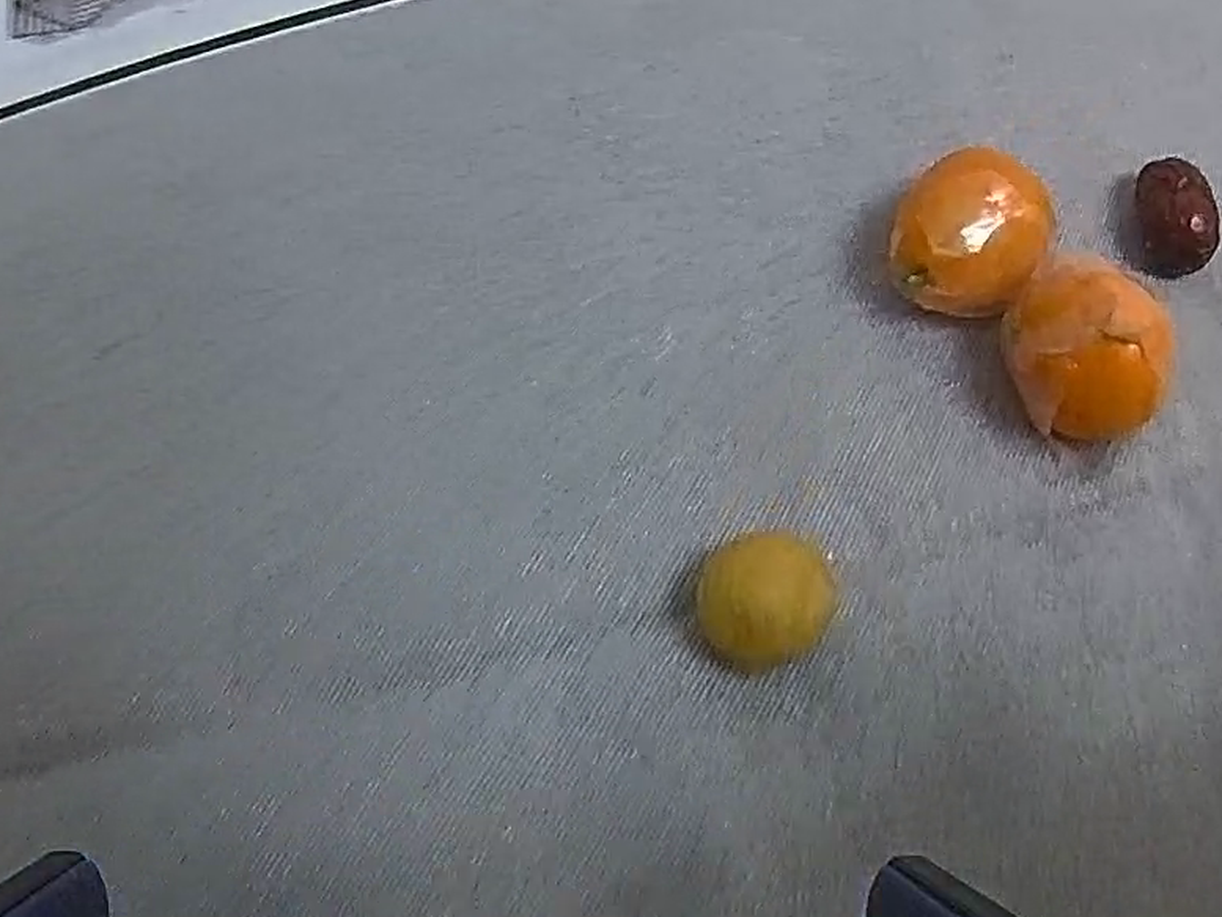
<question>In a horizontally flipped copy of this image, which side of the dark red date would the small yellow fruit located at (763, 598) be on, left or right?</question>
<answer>Right</answer>
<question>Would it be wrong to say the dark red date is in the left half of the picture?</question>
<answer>Yes</answer>
